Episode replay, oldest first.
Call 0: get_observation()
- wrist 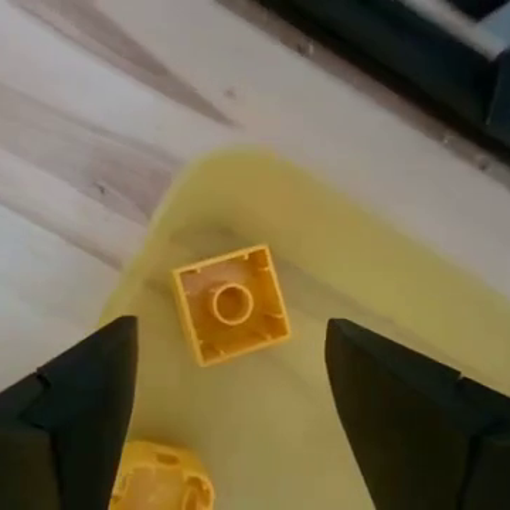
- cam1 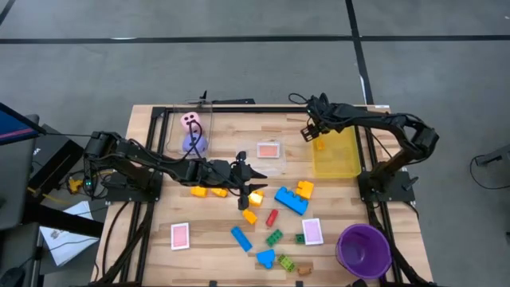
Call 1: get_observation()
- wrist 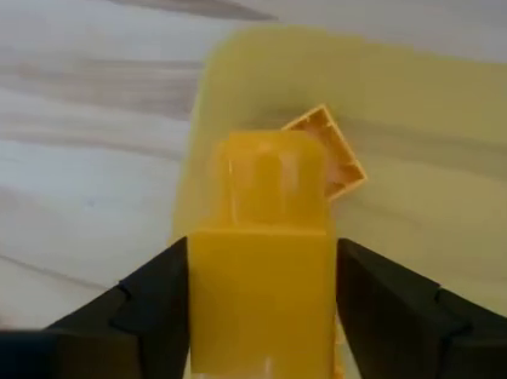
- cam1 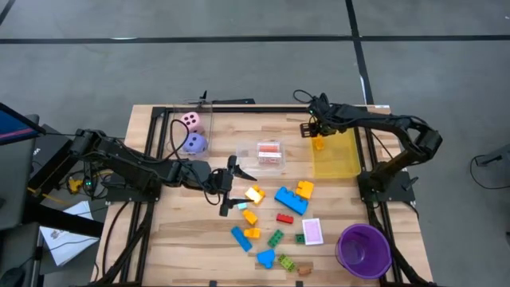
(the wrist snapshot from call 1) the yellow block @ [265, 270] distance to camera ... 8.8 centimeters.
